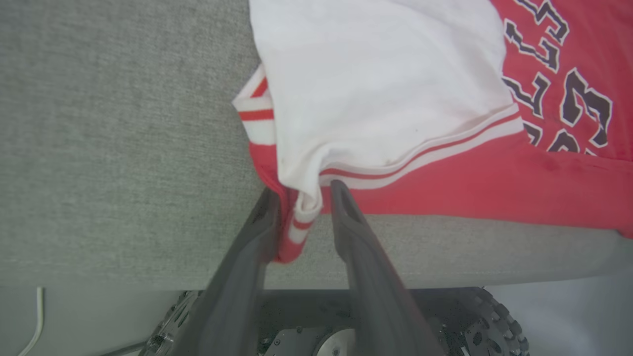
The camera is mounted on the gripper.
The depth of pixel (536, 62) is 16 cm.
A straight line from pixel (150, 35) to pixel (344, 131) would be 9 cm long.
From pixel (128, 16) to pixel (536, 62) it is 24 cm.
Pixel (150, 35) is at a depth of 10 cm.
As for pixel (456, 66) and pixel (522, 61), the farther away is pixel (522, 61).
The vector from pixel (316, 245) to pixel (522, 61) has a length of 18 cm.
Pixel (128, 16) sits 9 cm from the camera.
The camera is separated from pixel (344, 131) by 11 cm.
